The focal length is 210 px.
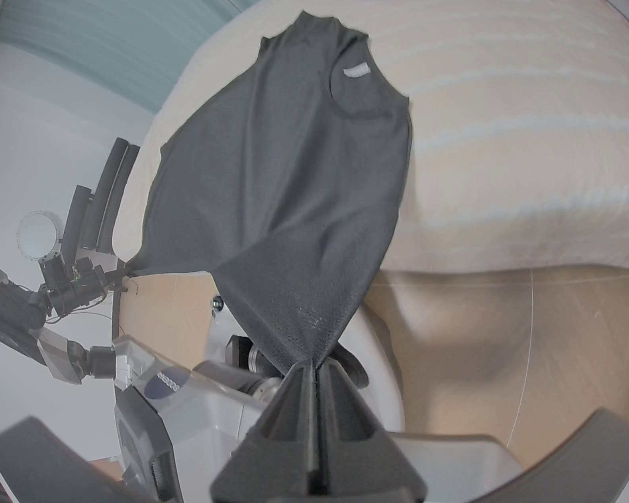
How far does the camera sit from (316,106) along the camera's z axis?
230 millimetres

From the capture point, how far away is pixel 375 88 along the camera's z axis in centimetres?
19.9

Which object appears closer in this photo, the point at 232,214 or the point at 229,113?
the point at 232,214

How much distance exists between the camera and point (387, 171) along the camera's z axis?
169mm

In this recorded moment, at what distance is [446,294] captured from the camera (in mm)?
466

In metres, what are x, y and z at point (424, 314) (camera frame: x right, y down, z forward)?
(0.283, 0.161, 0.479)

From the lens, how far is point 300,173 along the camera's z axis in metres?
0.207

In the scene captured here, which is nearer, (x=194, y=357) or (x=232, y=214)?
(x=232, y=214)

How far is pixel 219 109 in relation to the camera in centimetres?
37.0

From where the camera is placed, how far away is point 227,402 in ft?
0.608

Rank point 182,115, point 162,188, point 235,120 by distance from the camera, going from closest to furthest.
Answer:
point 235,120 < point 162,188 < point 182,115

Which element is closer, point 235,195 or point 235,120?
point 235,195

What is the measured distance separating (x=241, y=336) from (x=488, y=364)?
623mm

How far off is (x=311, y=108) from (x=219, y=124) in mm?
235

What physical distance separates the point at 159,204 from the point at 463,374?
851 millimetres

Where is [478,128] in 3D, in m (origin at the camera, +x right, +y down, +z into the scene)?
(0.145, -0.109, 0.137)

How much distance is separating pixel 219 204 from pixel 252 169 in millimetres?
74

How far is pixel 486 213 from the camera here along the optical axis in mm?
145

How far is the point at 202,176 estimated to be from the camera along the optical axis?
32.9 cm

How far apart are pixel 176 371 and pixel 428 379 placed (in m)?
0.550

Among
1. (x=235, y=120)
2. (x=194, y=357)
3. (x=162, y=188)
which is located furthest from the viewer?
(x=194, y=357)

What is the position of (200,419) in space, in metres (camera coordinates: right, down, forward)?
(-0.132, 0.196, 0.178)

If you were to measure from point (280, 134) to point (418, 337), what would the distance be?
0.536 meters
